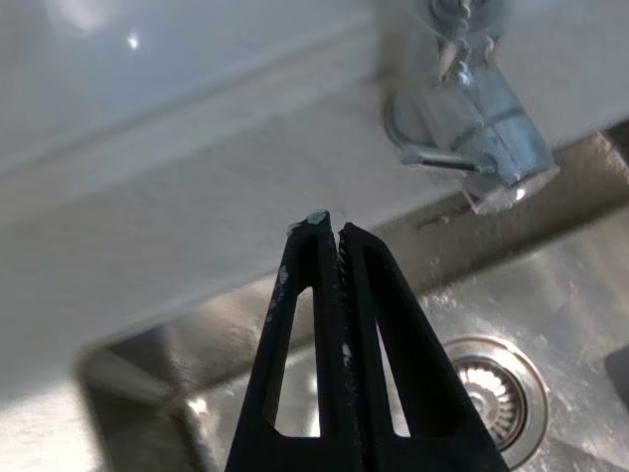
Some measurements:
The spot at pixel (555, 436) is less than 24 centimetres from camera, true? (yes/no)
No
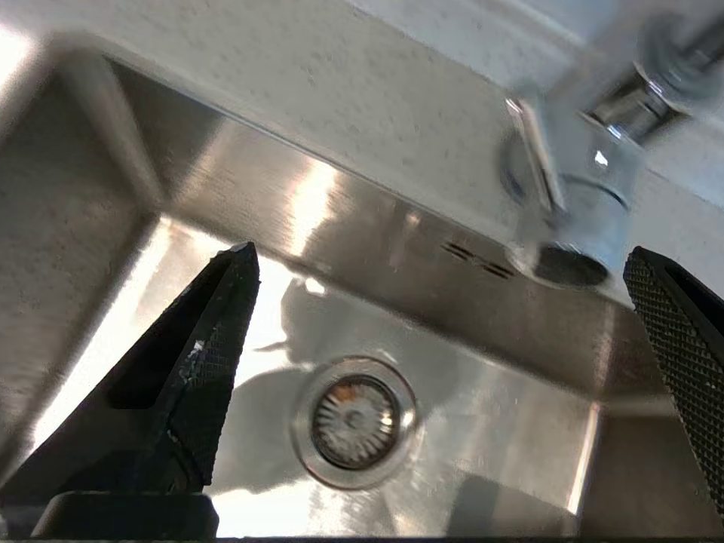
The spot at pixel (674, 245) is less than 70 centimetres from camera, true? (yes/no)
Yes
